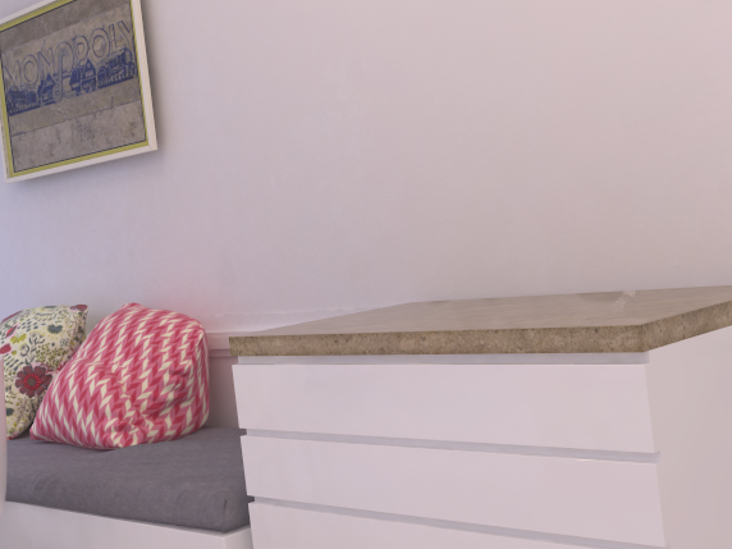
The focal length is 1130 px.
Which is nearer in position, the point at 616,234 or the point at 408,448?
the point at 408,448

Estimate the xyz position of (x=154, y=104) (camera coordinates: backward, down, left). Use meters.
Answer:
(-3.80, -0.58, 0.72)

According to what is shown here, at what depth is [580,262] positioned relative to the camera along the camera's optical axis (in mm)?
2762

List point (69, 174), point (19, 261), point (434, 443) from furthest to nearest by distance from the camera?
1. point (19, 261)
2. point (69, 174)
3. point (434, 443)

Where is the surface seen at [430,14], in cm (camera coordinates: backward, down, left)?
(-298, -68, -17)

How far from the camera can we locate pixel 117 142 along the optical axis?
386 cm

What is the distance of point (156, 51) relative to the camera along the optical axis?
376 centimetres

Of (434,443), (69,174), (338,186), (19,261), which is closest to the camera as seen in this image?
(434,443)

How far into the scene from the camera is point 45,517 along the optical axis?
123 inches

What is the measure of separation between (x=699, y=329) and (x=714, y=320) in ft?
0.20

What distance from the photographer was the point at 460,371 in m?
2.15

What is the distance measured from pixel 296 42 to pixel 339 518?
59.5 inches

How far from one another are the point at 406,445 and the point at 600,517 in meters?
0.44

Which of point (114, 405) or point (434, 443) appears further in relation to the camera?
point (114, 405)

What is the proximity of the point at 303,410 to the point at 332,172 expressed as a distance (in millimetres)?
1018

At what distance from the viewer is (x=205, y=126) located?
3.63 meters

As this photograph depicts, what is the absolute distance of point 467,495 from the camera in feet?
7.12

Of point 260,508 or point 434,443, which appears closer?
point 434,443

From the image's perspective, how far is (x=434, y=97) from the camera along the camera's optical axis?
3.00 metres

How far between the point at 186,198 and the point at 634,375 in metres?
2.14

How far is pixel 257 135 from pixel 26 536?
1.37 meters

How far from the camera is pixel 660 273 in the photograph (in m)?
2.63

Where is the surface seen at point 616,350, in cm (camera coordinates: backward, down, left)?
(-193, 13, -41)
